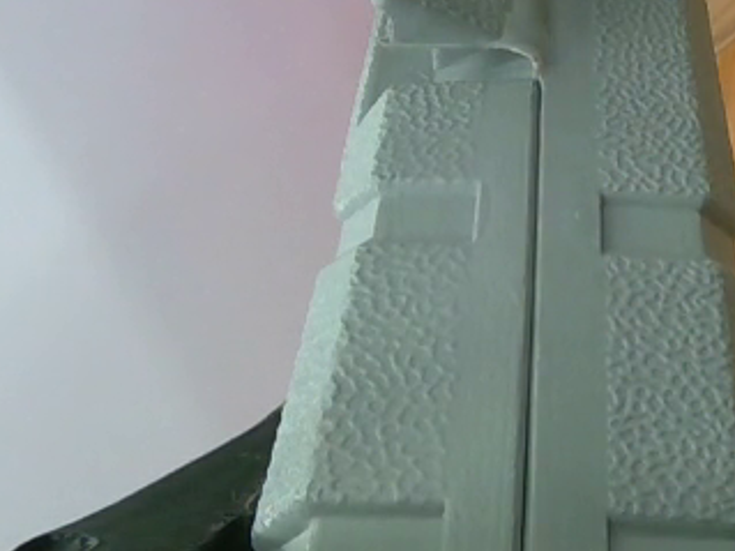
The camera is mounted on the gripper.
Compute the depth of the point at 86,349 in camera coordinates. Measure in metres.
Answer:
0.723 m
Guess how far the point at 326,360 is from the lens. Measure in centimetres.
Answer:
8.4 cm
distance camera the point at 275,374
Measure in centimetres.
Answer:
74.0 cm
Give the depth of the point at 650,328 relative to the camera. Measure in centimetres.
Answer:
8.0 cm
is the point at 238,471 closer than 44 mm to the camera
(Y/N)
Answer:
N
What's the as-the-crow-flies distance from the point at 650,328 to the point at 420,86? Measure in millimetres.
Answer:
41 mm
